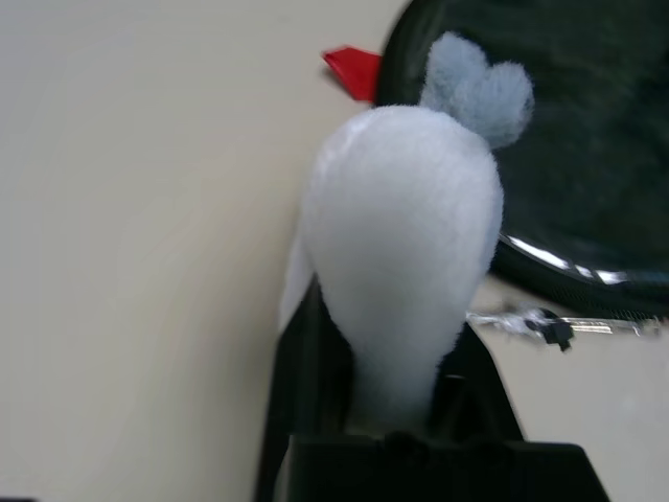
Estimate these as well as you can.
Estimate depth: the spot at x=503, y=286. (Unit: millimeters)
170
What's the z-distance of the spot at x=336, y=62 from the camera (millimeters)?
198
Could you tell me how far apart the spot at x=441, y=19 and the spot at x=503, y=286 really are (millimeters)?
132
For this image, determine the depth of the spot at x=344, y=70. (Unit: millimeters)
197
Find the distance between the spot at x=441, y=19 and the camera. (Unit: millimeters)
200
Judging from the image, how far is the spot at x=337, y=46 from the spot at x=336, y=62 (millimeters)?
9
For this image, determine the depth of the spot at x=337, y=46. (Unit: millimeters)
201
